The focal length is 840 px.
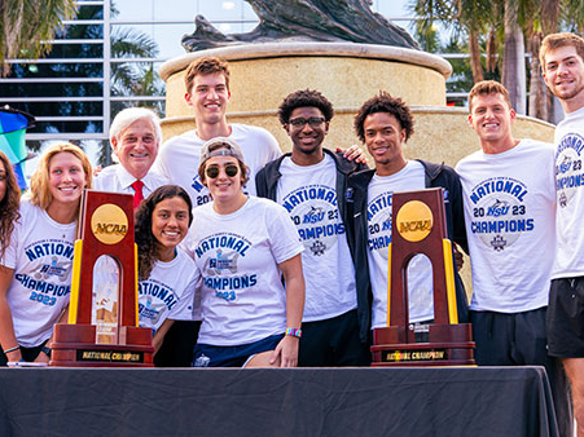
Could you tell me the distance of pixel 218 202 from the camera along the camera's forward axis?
13.1 ft

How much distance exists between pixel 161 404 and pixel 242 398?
0.26 meters

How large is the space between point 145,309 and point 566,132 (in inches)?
89.8

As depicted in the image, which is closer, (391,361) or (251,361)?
(391,361)

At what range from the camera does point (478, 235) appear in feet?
14.5

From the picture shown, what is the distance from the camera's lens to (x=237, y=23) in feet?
90.9

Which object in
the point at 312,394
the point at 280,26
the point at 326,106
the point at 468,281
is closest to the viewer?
the point at 312,394

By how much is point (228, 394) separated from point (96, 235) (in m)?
0.79

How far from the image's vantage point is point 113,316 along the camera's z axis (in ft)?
10.5

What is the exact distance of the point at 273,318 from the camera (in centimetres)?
391

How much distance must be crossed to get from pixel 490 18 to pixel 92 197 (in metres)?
16.7

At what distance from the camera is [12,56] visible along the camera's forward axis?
1870 cm

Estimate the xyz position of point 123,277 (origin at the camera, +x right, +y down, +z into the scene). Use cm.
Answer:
(-62, 22, 306)

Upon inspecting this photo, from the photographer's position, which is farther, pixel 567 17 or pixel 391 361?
pixel 567 17

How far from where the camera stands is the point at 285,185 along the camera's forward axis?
460cm

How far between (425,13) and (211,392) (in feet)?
54.1

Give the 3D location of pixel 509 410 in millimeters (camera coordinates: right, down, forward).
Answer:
(682, 603, 2630)

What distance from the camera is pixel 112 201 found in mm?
3058

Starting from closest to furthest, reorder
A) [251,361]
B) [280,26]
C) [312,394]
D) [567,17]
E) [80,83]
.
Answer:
[312,394] < [251,361] < [280,26] < [567,17] < [80,83]

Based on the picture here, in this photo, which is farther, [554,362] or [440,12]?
[440,12]

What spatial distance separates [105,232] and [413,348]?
118 cm

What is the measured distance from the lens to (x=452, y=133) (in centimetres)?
833

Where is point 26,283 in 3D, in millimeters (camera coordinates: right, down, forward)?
(-1308, 322, 4104)
